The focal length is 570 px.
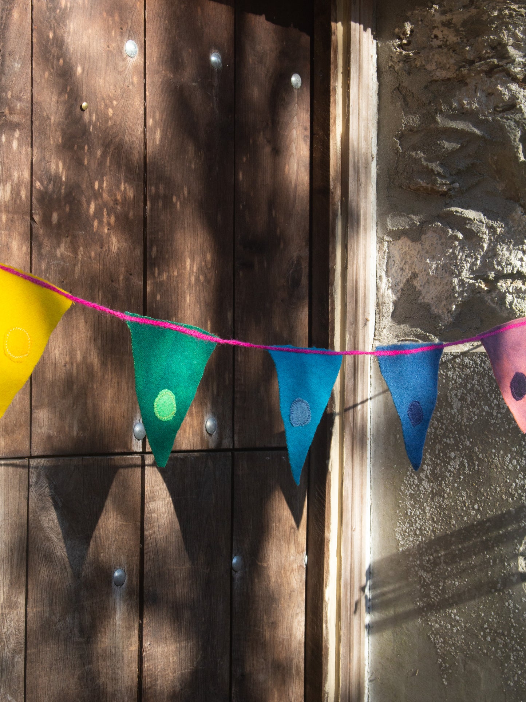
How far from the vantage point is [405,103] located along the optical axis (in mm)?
1465

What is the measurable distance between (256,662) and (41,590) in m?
0.57

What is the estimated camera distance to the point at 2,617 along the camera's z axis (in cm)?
114

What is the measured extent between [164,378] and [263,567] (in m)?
0.69

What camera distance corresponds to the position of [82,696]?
1.21m

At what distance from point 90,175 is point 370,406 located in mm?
874

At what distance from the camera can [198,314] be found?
1351 millimetres

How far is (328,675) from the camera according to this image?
143 cm

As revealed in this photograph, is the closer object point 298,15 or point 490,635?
point 490,635

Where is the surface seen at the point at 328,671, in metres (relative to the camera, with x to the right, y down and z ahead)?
(0.16, 0.80, 1.43)

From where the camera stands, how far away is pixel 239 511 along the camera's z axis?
1400mm

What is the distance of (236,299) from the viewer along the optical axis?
4.60ft

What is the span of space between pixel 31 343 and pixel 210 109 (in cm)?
81

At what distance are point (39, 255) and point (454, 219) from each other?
96 centimetres

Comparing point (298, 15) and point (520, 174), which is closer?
point (520, 174)

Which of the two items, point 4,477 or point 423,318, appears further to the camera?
point 423,318

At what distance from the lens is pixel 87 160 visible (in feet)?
4.09

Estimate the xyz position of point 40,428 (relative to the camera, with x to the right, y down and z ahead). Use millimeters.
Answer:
(-463, 160, 1186)

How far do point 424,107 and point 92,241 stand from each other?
0.88 m

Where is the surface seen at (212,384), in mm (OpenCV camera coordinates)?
(-121, 81, 1369)

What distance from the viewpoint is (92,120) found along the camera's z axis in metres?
1.25
